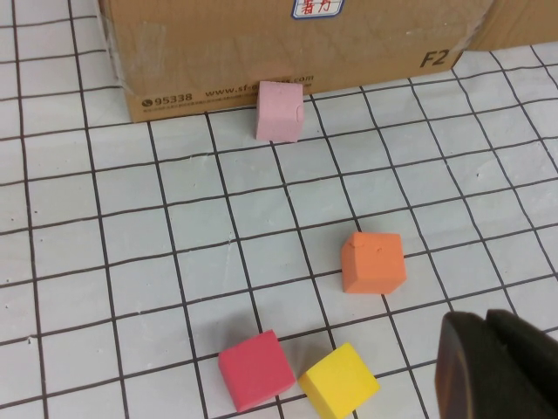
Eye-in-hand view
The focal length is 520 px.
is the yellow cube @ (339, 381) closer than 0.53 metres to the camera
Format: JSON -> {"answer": true}
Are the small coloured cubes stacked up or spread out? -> They are spread out separately on the tiled surface.
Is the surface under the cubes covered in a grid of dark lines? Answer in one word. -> Yes
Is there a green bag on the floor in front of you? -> No, there isn't one.
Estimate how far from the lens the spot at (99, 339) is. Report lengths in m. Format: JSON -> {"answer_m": 0.361}
